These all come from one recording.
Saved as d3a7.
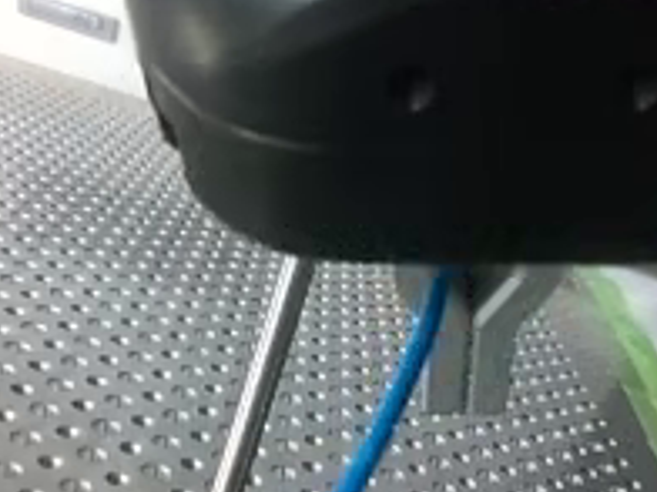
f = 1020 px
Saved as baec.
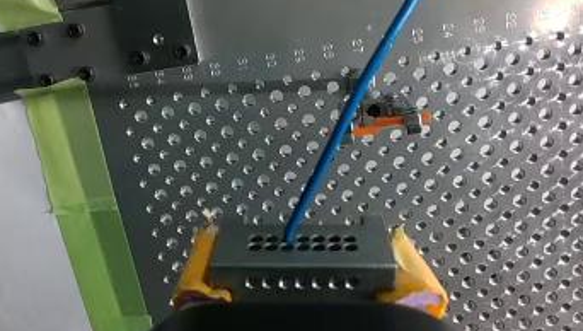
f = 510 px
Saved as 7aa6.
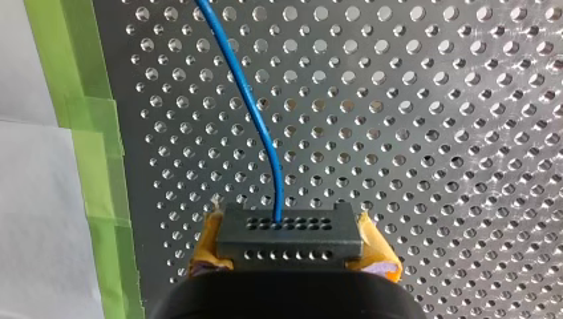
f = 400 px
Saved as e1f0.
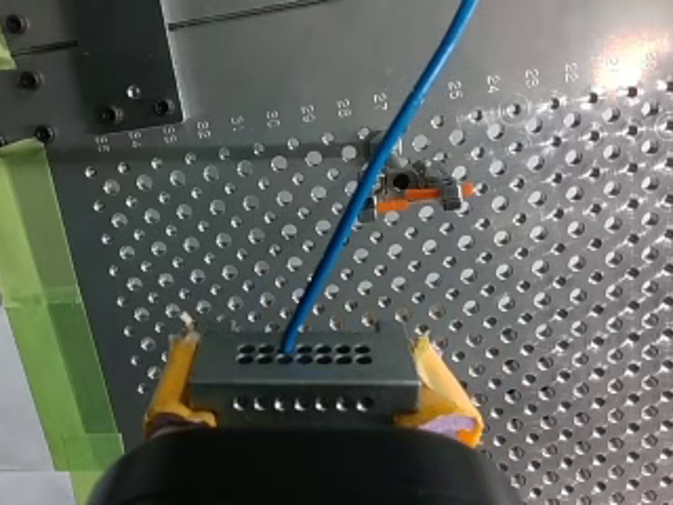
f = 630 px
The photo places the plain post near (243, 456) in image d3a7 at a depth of 9.7 in.
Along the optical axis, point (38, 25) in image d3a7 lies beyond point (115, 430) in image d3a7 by 36.7 in.
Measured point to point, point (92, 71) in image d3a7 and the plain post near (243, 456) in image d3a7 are 43.3 in apart.
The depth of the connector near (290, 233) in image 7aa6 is 4.4 in.
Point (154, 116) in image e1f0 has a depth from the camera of 13.8 in.
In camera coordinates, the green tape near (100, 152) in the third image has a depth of 12.7 in.
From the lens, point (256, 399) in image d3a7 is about 9.5 in away.
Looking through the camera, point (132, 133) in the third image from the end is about 14.9 in away.
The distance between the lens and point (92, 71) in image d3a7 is 50.4 in.
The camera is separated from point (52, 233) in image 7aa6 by 14.6 in.
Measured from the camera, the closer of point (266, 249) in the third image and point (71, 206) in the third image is point (266, 249) in the third image.
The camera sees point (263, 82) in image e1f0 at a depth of 13.7 in.
